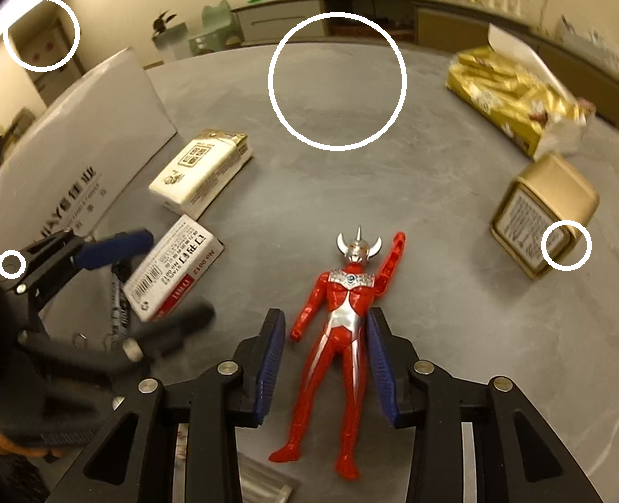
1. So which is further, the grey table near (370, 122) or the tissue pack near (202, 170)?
The grey table
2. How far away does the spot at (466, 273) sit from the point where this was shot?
5.1 inches
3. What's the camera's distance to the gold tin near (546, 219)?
3.6 inches
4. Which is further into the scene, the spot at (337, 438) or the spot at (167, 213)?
The spot at (167, 213)
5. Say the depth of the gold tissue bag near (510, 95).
6.2 inches
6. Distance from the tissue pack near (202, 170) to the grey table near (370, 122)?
5.5 inches
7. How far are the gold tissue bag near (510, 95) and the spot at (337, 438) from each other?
11.0 inches
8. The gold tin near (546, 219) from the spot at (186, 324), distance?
7.1 inches
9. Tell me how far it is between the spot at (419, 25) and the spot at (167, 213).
51.8 inches
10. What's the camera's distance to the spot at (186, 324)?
4.7 inches
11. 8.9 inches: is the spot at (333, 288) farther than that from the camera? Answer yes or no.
No
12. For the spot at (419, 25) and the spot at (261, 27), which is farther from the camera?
The spot at (261, 27)
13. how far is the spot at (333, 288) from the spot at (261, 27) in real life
70.1 inches
